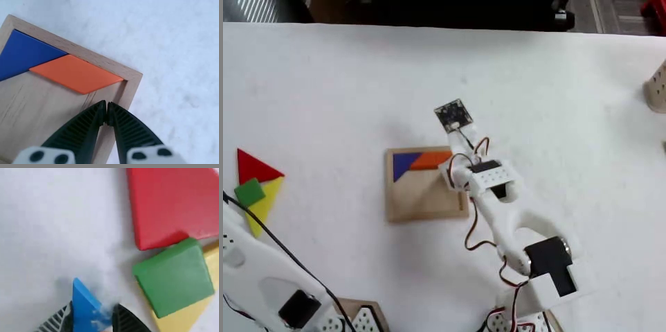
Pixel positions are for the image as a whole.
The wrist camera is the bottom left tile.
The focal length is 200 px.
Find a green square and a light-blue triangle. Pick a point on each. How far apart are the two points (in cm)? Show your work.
Green square: pixel (174, 277), depth ≈ 10.8 cm
Light-blue triangle: pixel (83, 317), depth ≈ 11.6 cm
Offset across the image ≈ 5.4 cm
Depth offset = 11.6 - 10.8 = 0.8 cm
Straight-line distance = √(offset across the image² + depth offset²) = √(5.4² + 0.8²) = 5.5 cm
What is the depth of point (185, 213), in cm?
10.1
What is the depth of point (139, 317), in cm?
14.3
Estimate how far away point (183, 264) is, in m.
0.105
